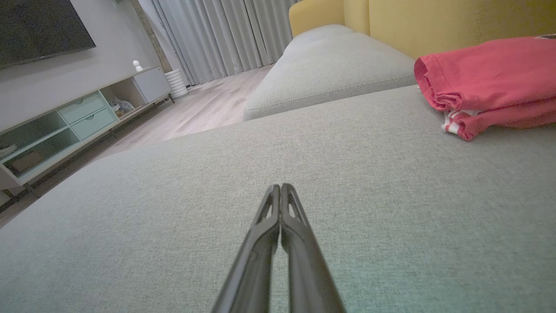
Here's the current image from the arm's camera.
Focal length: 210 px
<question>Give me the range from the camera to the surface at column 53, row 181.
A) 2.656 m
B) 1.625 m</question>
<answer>B</answer>
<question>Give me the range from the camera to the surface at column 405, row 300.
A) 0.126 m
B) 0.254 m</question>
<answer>A</answer>
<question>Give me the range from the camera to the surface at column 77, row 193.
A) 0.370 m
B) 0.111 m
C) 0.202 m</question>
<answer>A</answer>
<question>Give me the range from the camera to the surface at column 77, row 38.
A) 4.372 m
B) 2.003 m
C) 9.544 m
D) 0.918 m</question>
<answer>B</answer>
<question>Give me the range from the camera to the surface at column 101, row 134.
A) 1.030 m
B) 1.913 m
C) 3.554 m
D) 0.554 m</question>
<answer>B</answer>
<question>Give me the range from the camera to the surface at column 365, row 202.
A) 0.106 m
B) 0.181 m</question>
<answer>B</answer>
